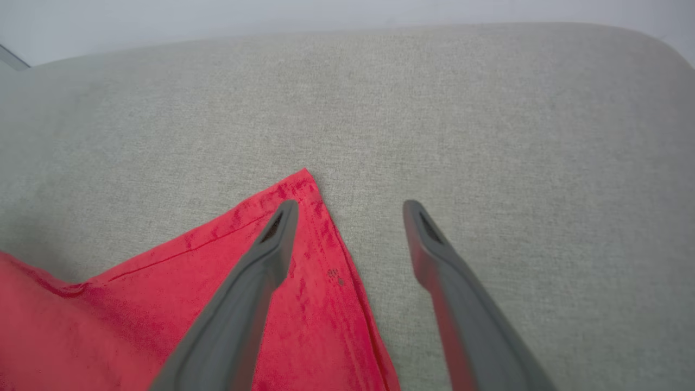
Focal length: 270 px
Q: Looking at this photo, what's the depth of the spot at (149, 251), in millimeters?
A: 207 mm
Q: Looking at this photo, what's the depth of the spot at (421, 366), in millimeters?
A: 154 mm
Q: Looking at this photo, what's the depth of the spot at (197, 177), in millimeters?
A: 234 mm
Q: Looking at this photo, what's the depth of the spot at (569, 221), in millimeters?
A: 176 mm
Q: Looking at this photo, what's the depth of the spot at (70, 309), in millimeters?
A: 191 mm
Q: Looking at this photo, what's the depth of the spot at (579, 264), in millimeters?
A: 163 mm
